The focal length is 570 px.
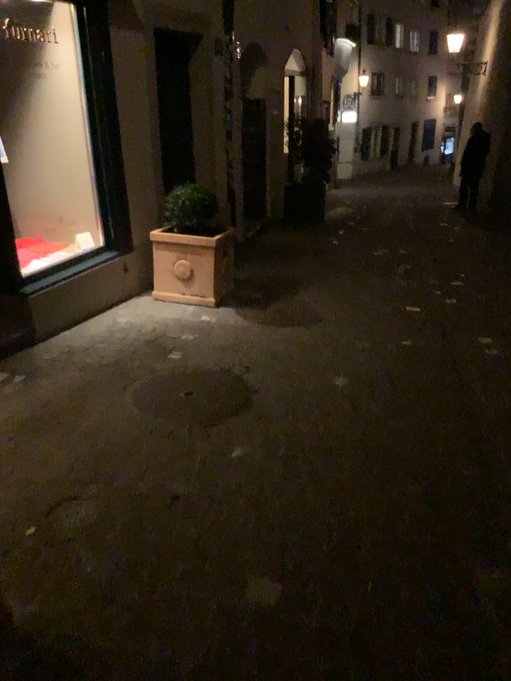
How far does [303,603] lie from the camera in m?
1.73

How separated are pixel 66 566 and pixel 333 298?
3.34m

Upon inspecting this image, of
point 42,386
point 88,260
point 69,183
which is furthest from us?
point 69,183

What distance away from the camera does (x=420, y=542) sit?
2008 mm

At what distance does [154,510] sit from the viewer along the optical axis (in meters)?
2.15

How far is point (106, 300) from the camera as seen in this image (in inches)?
175

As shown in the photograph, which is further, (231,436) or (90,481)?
(231,436)

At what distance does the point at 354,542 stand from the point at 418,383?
144cm

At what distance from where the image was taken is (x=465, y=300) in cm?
480

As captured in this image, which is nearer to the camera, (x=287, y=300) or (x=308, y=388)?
(x=308, y=388)

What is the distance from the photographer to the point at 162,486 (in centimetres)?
229

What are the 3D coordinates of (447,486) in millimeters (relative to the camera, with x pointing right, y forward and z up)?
(787, 2320, -628)

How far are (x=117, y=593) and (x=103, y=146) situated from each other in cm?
343

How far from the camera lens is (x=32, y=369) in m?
3.33

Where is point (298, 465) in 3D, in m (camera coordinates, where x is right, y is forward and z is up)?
(0.19, 2.46, -0.57)

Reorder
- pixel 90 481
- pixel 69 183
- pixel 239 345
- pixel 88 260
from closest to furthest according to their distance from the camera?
1. pixel 90 481
2. pixel 239 345
3. pixel 88 260
4. pixel 69 183

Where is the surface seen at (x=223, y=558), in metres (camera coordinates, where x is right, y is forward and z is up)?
(-0.10, 1.91, -0.76)

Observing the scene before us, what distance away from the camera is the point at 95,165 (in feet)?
14.2

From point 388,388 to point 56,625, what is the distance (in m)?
2.08

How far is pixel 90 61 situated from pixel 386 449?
341cm

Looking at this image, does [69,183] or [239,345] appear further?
[69,183]

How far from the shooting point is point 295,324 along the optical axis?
415cm

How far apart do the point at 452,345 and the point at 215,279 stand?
6.30 ft
